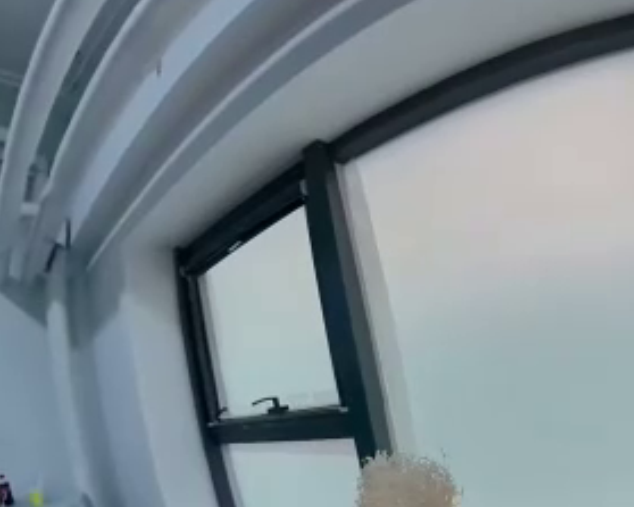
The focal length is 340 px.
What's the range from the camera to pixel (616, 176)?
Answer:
0.63 metres
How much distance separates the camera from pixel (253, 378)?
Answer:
1.35 metres
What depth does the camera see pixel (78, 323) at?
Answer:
1.87 metres
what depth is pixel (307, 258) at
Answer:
1.20 metres
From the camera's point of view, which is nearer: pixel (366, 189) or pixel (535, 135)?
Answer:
pixel (535, 135)
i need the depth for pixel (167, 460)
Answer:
1.24 metres
